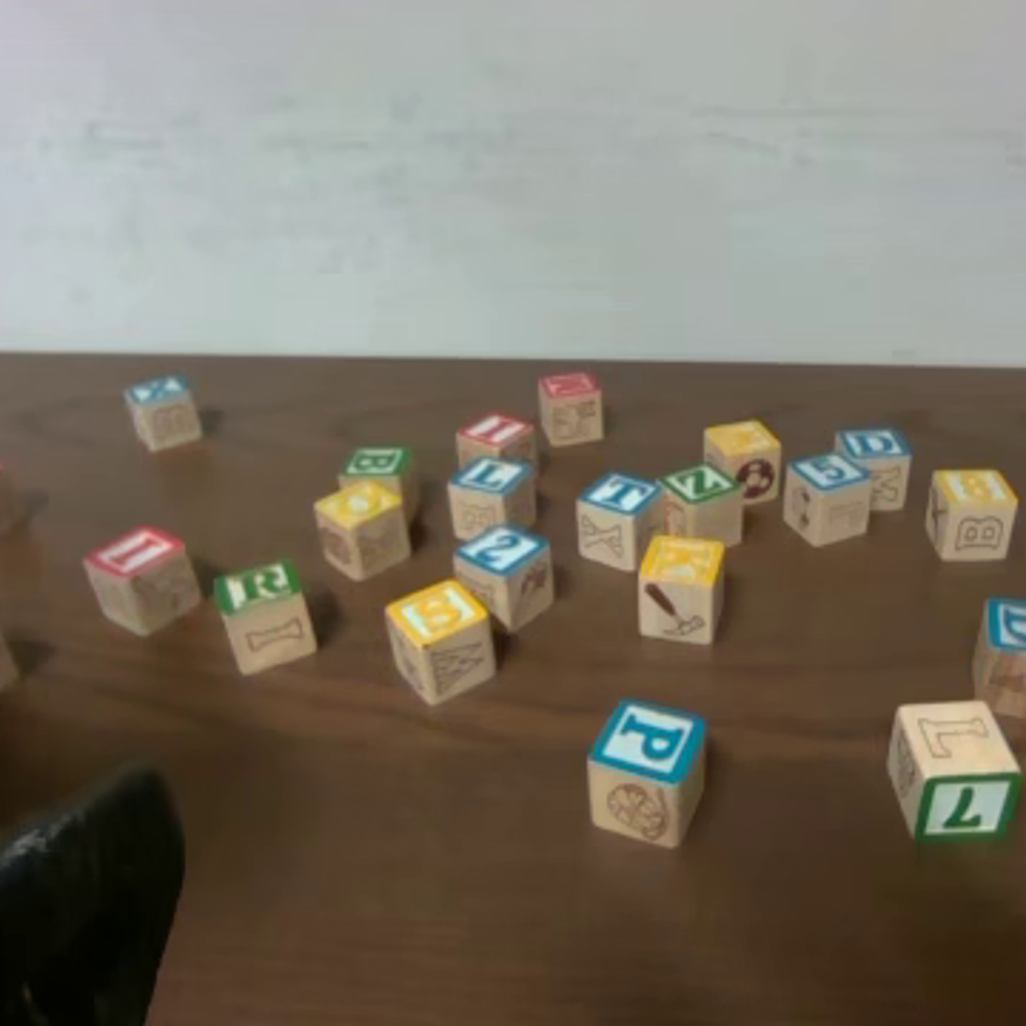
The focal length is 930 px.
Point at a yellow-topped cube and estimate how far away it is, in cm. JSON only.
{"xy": [682, 568], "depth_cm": 36.8}
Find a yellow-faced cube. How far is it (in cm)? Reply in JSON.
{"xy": [443, 639], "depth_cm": 33.7}
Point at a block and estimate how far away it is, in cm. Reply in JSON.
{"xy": [645, 765], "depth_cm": 28.3}
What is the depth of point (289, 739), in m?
0.34
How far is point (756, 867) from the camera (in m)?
0.29
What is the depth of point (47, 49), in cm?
55.7
